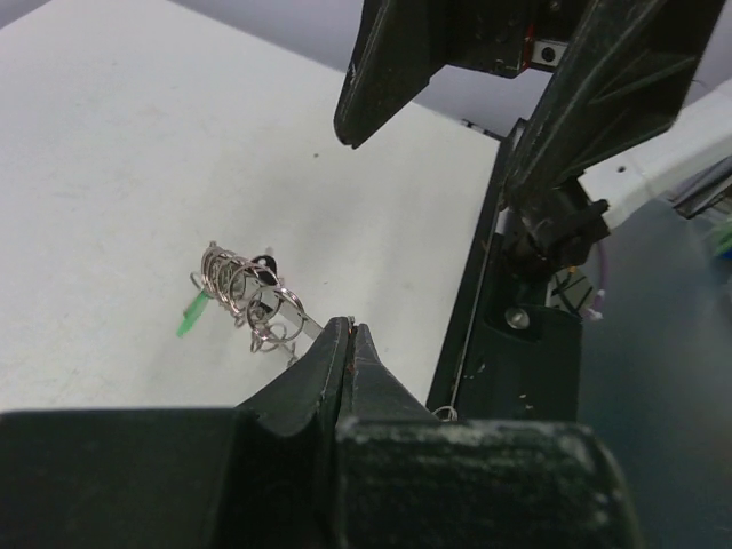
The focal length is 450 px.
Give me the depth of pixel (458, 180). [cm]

64.6 cm.

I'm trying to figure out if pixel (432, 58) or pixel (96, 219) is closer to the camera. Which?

Pixel (432, 58).

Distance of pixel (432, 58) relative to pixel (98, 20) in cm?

68.8 cm.

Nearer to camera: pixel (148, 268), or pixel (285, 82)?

Pixel (148, 268).

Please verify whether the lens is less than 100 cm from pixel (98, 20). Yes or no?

Yes.

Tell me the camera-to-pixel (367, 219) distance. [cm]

57.1 cm.

